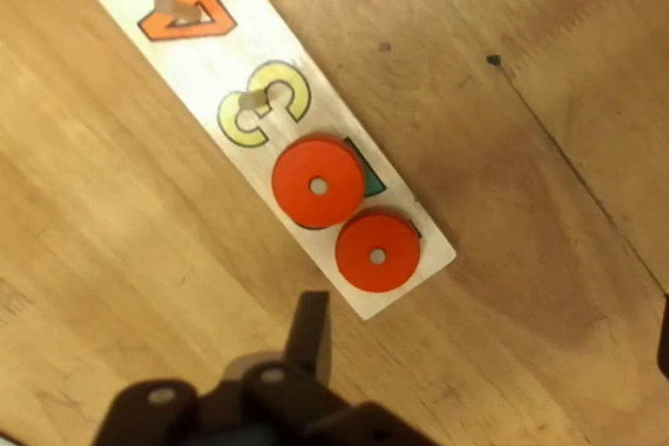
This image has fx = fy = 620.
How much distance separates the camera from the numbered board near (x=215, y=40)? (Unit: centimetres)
About 25.7 centimetres.

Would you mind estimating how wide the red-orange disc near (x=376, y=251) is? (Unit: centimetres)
3.6 centimetres, roughly.

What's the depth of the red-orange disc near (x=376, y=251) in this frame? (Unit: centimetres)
About 26.2 centimetres from the camera.

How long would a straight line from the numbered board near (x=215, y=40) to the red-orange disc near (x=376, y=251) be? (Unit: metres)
0.110 metres

